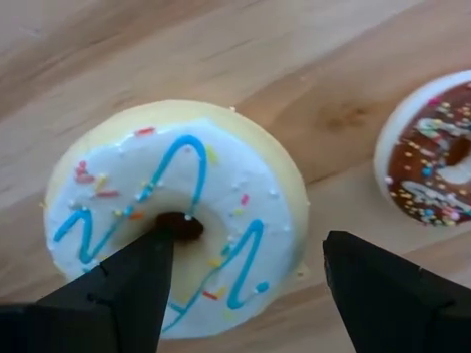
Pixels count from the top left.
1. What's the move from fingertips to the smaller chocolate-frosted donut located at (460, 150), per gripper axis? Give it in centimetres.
6.6 centimetres right / 3.0 centimetres up / 0.3 centimetres forward
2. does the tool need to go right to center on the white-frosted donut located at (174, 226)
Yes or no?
no
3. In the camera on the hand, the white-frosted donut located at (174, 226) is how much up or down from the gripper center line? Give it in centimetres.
0.8 centimetres up
